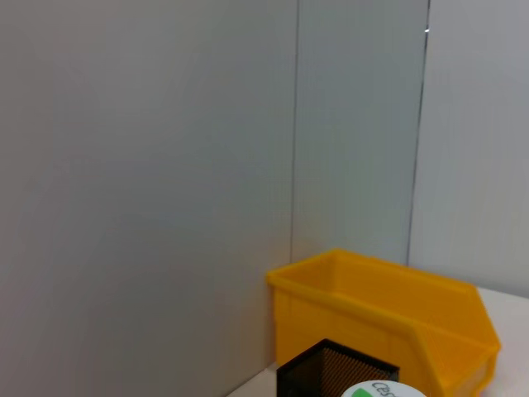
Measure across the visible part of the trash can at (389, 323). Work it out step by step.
Physical span ≈ 24.9 cm
Edges: (271, 299), (500, 347)
Apparent span = √((500 - 271)² + (347 - 299)²) = 234 px
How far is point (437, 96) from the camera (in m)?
0.856
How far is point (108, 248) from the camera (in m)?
0.411
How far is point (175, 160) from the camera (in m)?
0.452
